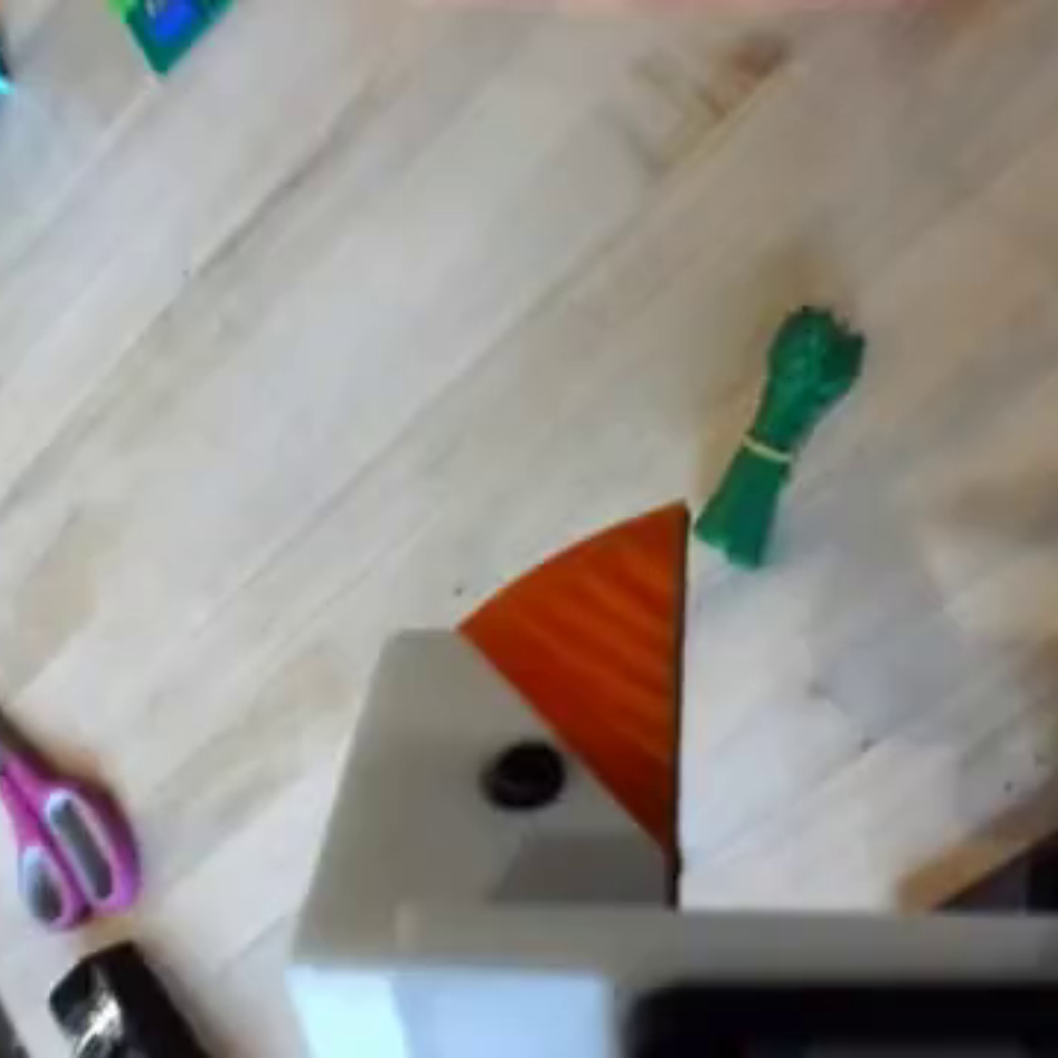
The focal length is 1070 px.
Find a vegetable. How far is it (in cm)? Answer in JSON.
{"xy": [771, 442], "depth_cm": 39.2}
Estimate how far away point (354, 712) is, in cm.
48.3
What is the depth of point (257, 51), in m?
0.53
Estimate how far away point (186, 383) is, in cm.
54.0
